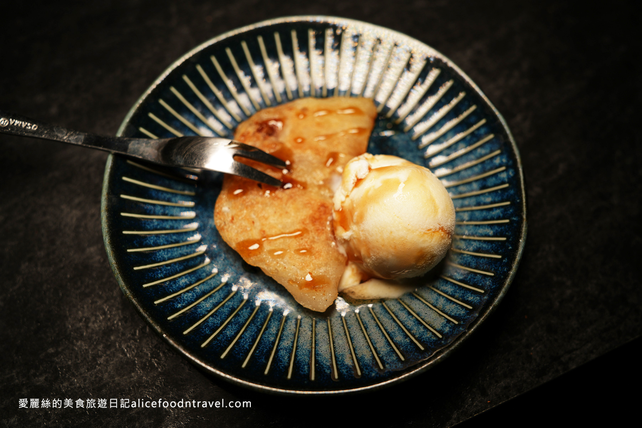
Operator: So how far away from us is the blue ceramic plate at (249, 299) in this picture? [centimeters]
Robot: Somewhere near 17.5 centimeters.
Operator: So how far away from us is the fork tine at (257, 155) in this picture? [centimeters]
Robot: Somewhere near 17.8 centimeters.
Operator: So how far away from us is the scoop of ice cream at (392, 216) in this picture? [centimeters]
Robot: Somewhere near 16.0 centimeters.
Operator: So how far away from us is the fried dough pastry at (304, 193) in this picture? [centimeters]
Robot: Somewhere near 18.2 centimeters.
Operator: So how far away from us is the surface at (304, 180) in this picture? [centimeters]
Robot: Somewhere near 18.4 centimeters.
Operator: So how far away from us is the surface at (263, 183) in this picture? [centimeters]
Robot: Somewhere near 18.0 centimeters.
